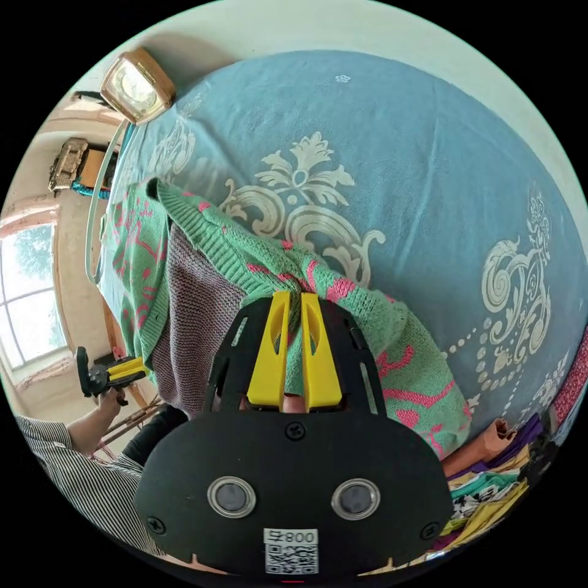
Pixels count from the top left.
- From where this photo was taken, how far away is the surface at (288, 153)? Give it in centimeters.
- 18.1 cm.
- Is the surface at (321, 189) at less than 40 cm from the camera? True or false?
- True.
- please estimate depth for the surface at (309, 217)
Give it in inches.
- 7.6 in.
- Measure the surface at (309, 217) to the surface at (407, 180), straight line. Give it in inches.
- 5.1 in.
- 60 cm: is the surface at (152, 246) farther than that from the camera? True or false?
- False.
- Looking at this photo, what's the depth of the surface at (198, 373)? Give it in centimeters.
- 30.5 cm.
